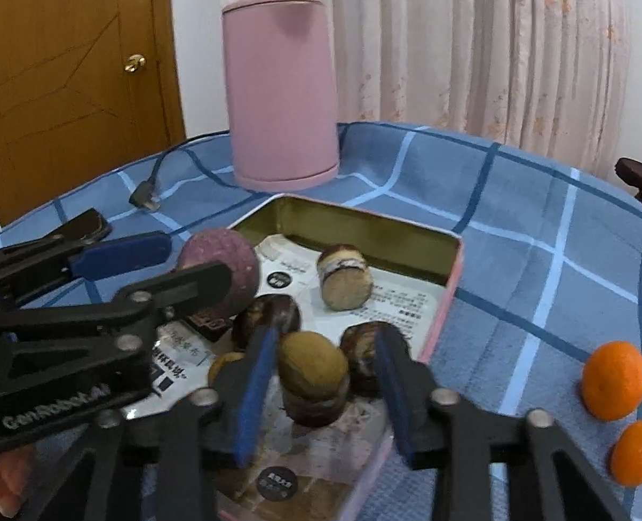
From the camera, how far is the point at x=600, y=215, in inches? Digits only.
9.6
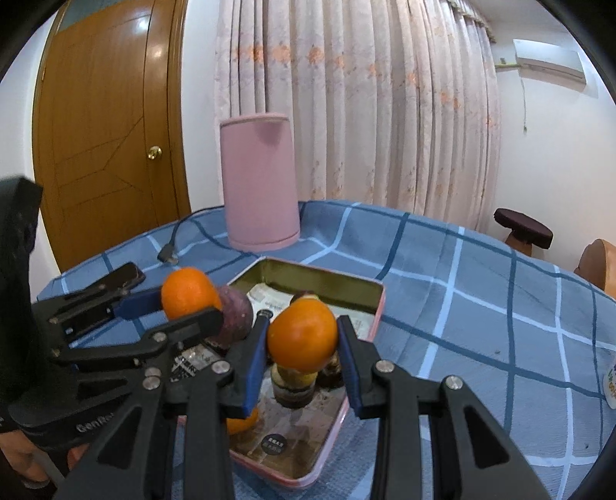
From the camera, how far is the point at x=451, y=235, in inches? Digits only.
12.8
